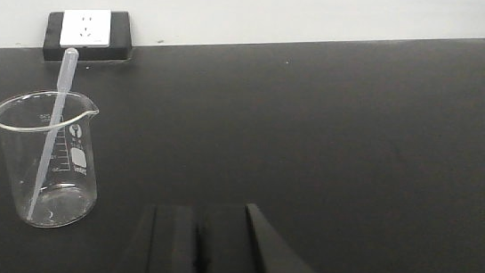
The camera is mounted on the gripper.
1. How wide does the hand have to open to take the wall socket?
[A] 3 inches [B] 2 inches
A
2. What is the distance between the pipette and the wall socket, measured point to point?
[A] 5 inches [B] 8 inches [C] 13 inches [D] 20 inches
D
